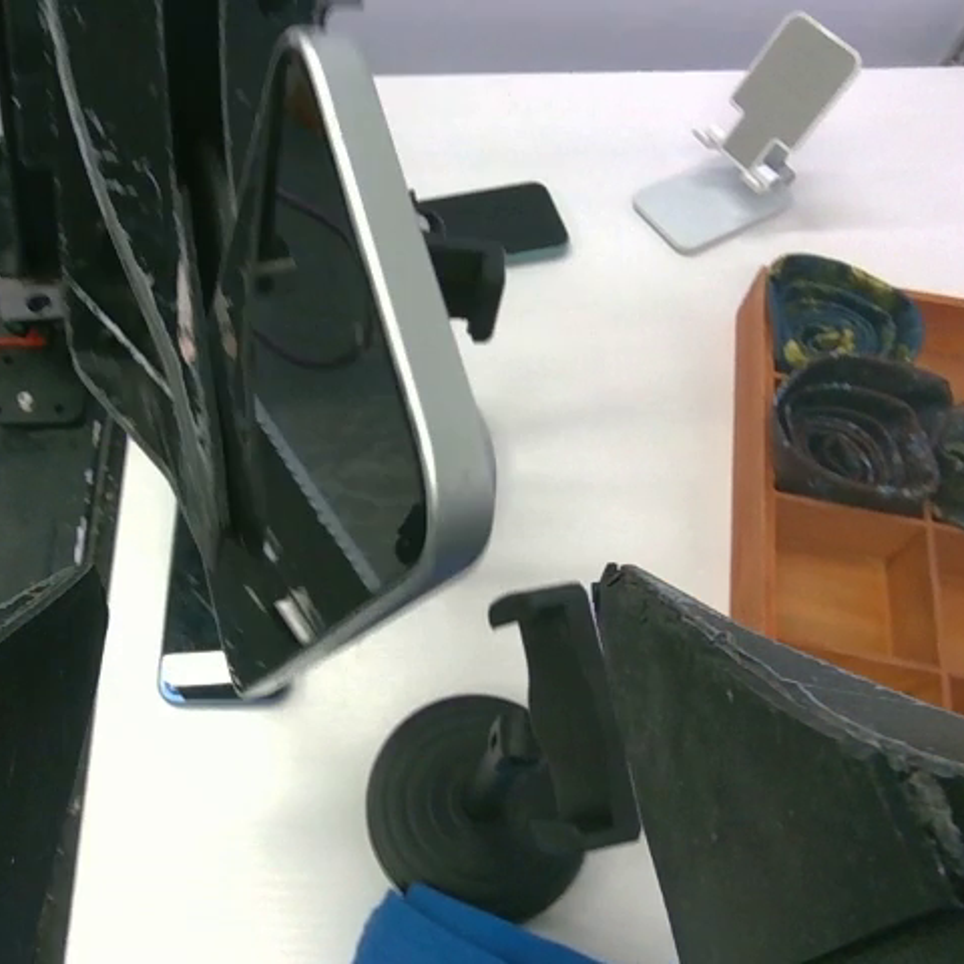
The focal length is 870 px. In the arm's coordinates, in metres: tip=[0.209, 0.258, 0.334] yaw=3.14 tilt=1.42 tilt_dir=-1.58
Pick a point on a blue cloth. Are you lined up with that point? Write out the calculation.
Blue cloth: at (424, 928)
Where the gripper would land if lowered vertically: (350, 582)
Gap right in the image: about 0.035 m
Gap up in the image: about -0.038 m
Image right, in the arm's axes = (cos(yaw), sin(yaw)) = (cos(3.14), sin(3.14)) = (-1.000, 0.002)
Image up, in the arm's axes = (-sin(yaw), cos(yaw)) = (-0.002, -1.000)
Move = gap right * image right + gap up * image up = 0.035 * (-1.000, 0.002) + (-0.038) * (-0.002, -1.000) = (-0.035, 0.038) m
New position = tip + move = (0.209, 0.258) + (-0.035, 0.038) = (0.174, 0.296) m
Length of the move = sqrt((-0.035)^2 + 0.038^2) = 0.052 m
Lined up (within 0.02 m)? 0.052 >= 0.02, so no
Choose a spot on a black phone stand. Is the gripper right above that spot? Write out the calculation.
Black phone stand: at (460, 832)
Where the gripper would land if lowered vertically: (350, 582)
Gap right in the image: about 0.057 m
Gap up in the image: about 0.006 m (as if seen from straight overhead; perspective puts the point's pixel below the landing spot)
Image right, in the arm's axes = (cos(yaw), sin(yaw)) = (cos(3.14), sin(3.14)) = (-1.000, 0.002)
Image up, in the arm's axes = (-sin(yaw), cos(yaw)) = (-0.002, -1.000)
Move = gap right * image right + gap up * image up = 0.057 * (-1.000, 0.002) + 0.006 * (-0.002, -1.000) = (-0.057, -0.006) m
New position = tip + move = (0.209, 0.258) + (-0.057, -0.006) = (0.152, 0.252) m
Length of the move = sqrt((-0.057)^2 + (-0.006)^2) = 0.057 m
Lined up (within 0.02 m)? 0.057 >= 0.02, so no
